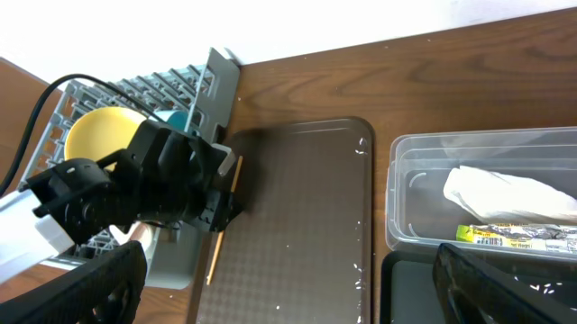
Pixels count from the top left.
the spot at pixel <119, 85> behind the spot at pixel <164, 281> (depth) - 9.8 inches
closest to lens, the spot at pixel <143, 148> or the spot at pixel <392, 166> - the spot at pixel <143, 148>
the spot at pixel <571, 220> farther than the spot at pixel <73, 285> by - 10.6 inches
